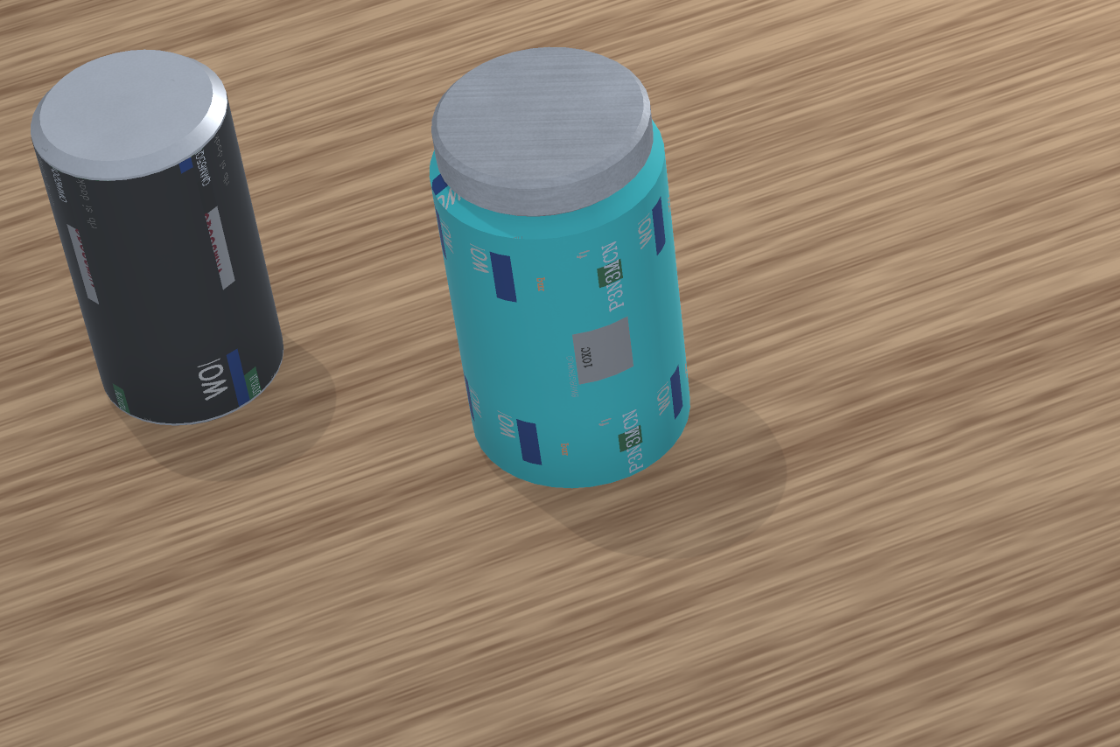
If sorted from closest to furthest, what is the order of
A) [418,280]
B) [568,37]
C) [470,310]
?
[470,310]
[418,280]
[568,37]

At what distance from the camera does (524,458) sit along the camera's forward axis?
1.019 m

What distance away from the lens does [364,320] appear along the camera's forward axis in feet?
3.614

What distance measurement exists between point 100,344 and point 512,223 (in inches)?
7.23

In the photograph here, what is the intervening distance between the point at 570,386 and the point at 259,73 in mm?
284

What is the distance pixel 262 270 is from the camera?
1.055 m

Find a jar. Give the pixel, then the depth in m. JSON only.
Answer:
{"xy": [561, 266], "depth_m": 0.952}

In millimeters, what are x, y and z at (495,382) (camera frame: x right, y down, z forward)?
(-21, 3, 1000)

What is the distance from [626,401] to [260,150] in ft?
0.800

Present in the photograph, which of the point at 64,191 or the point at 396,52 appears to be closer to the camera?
the point at 64,191

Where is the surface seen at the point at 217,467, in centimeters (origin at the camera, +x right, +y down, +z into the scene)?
(-11.9, 3.3, 105.5)

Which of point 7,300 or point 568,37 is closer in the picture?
point 7,300

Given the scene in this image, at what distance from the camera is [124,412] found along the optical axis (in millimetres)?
1080

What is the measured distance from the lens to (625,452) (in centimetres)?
101.5

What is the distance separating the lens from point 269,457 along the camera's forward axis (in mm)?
1056

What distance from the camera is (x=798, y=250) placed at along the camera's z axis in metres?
1.105

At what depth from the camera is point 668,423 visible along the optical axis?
102.3 centimetres

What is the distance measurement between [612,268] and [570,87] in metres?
0.059
